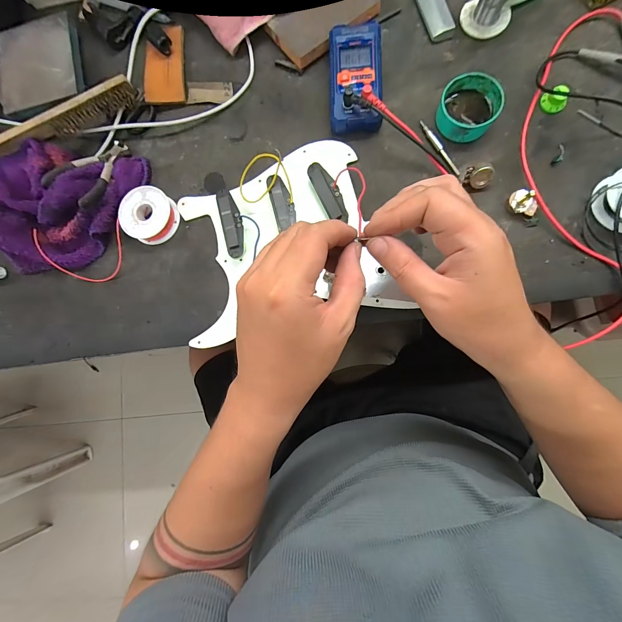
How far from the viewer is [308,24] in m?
0.35

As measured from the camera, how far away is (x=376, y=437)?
385 mm

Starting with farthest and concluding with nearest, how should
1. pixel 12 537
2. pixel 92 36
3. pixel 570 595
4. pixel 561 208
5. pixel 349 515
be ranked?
pixel 12 537 > pixel 92 36 > pixel 561 208 > pixel 349 515 > pixel 570 595

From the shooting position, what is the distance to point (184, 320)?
0.34 meters

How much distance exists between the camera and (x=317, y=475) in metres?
0.36

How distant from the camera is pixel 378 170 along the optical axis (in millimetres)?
339

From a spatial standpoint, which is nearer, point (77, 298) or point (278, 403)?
point (278, 403)

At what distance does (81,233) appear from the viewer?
35.2 cm

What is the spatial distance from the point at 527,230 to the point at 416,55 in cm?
24.1

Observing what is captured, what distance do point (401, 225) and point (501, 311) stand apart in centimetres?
9.0

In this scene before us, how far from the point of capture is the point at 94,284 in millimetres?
361

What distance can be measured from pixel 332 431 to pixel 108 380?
107.0 centimetres

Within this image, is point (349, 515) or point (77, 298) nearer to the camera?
point (349, 515)

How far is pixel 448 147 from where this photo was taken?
33.5cm

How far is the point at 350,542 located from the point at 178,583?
0.15 m

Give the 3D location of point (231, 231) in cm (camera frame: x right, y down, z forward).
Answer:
(-8.7, -8.7, 32.8)

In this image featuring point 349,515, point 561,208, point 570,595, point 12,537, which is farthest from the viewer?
point 12,537

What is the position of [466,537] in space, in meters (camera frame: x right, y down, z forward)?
(0.120, 0.176, 0.232)

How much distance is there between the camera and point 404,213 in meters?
0.21

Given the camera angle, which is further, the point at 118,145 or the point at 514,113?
the point at 118,145

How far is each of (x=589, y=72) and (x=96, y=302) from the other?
61.1cm

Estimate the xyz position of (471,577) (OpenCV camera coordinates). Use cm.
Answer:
(11.1, 18.4, 20.7)

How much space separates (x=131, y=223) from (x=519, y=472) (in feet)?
1.83
